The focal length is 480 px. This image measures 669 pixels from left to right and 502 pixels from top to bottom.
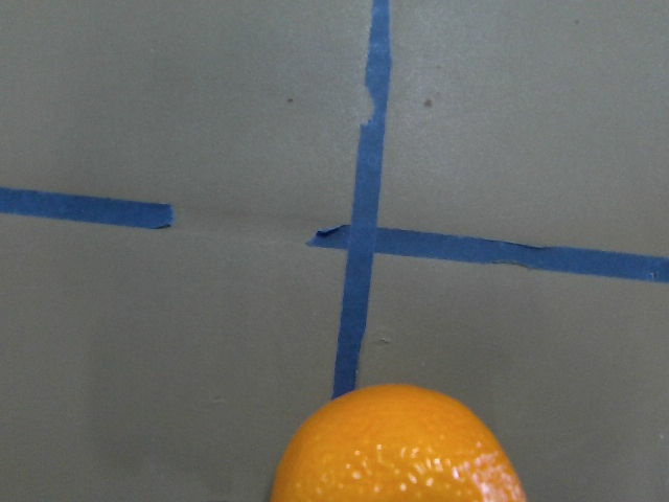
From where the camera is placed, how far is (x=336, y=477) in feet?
0.443

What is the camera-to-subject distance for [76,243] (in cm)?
18.1

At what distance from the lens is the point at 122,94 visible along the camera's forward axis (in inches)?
7.49

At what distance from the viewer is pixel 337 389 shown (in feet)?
0.576

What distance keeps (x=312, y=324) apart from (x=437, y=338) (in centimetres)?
4.7

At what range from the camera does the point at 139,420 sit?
0.172 meters

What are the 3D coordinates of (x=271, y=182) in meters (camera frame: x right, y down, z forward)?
(-0.025, -0.026, 0.187)

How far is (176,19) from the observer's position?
0.196m

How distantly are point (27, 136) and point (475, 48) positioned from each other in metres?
0.181

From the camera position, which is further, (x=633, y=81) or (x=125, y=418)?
(x=633, y=81)

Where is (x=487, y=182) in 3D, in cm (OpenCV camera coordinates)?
(5.9, -2.6, 18.9)

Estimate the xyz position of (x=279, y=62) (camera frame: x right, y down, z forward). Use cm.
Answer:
(-2.3, -7.5, 19.4)

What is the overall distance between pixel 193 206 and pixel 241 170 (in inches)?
0.90

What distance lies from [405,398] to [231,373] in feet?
0.209

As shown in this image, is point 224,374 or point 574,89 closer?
point 224,374

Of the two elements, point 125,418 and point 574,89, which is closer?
point 125,418

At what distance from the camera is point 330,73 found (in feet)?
0.638

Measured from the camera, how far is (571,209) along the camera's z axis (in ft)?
0.620

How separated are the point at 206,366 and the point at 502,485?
105mm

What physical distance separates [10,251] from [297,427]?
0.408ft

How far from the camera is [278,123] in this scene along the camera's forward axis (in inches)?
7.50
